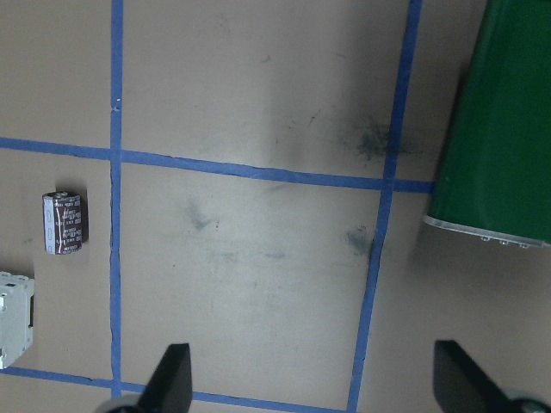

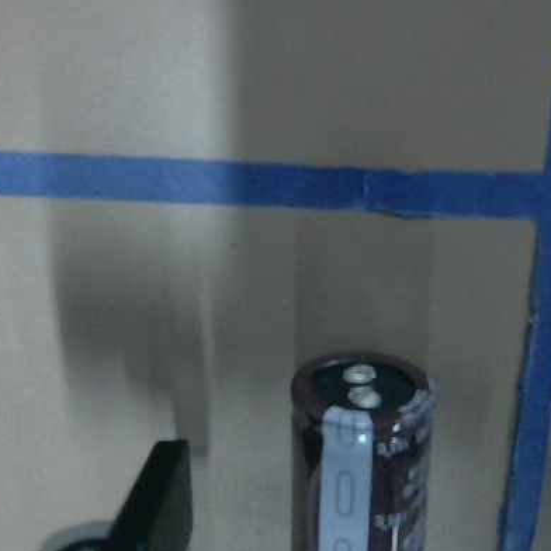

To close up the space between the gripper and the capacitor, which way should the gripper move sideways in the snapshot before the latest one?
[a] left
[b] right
a
